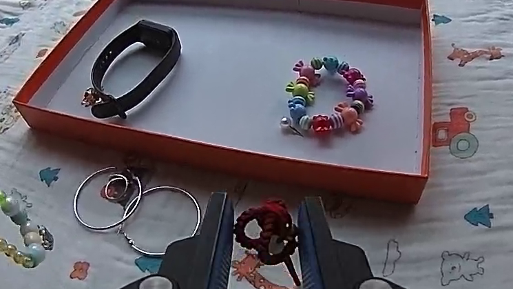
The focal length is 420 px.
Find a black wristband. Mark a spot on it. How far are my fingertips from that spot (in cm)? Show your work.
Where the fingertips would meet: pixel (266, 209), depth ≈ 12.9 cm
Black wristband: pixel (147, 34), depth ≈ 35.3 cm
Ahead = object depth - fingertip depth = 35.3 - 12.9 = 22.4 cm
Right of the fingertips ≈ -10.0 cm
Down from the fingertips ≈ -8.7 cm
Distance = sqrt(ahead^2 + right^2 + down^2) = sqrt(22.4^2 + (-10.0)^2 + (-8.7)^2) = 26.0 cm
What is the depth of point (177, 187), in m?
0.260
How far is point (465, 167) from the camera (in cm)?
25.0
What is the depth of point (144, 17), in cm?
40.4
